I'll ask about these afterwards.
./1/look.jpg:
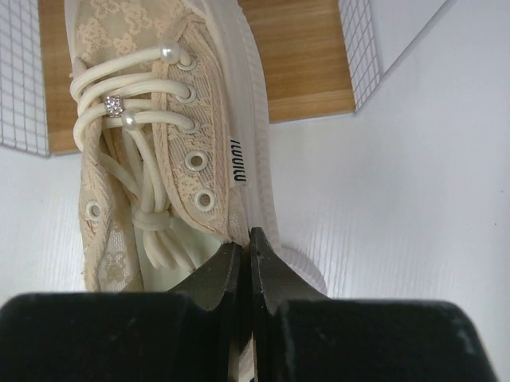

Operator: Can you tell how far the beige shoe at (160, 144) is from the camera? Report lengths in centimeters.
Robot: 12.5 centimetres.
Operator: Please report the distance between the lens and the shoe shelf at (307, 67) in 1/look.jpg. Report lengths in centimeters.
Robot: 28.7 centimetres.
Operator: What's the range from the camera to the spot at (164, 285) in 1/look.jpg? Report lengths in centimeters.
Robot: 13.9 centimetres.
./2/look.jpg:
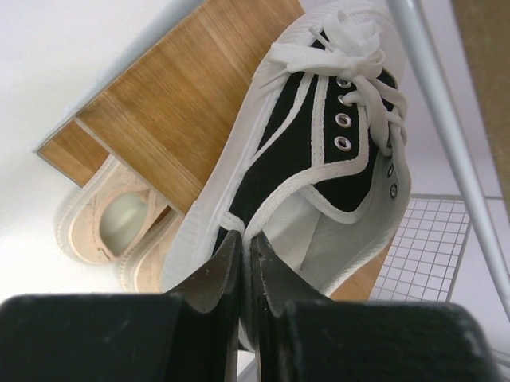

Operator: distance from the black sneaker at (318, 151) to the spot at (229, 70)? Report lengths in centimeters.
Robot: 9.3 centimetres.
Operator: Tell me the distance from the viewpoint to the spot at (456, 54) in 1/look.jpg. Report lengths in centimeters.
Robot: 29.4 centimetres.
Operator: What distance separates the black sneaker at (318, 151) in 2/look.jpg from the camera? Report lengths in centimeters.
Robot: 15.3 centimetres.
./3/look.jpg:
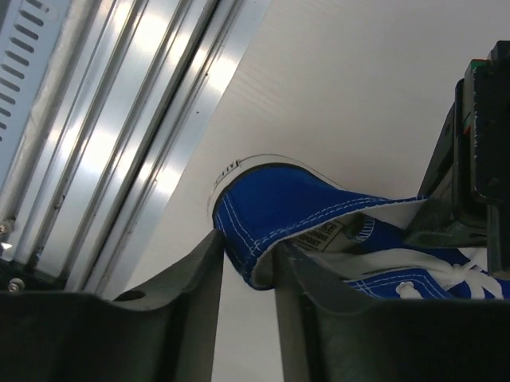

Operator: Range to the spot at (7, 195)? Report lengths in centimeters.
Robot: 26.6 centimetres.
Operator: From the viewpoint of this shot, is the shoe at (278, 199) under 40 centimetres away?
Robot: Yes.
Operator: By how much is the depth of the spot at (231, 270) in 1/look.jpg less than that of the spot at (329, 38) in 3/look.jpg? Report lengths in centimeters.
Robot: 15.0 centimetres.
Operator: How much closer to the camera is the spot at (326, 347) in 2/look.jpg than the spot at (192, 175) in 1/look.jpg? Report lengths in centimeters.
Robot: 9.2 centimetres.
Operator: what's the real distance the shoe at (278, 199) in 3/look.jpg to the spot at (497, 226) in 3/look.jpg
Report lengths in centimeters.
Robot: 8.8 centimetres.
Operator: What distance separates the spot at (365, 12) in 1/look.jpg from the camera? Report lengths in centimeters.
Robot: 26.1 centimetres.
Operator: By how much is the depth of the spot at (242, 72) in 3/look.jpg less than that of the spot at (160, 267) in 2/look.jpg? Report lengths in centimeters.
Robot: 9.3 centimetres.
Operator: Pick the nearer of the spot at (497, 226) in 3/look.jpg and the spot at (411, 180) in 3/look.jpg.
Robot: The spot at (497, 226) in 3/look.jpg.
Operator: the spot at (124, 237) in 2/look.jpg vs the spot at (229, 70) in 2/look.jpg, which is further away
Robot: The spot at (124, 237) in 2/look.jpg.
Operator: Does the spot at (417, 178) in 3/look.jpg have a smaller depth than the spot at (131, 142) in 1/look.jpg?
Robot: No.
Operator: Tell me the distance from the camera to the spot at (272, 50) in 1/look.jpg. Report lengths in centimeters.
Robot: 28.9 centimetres.
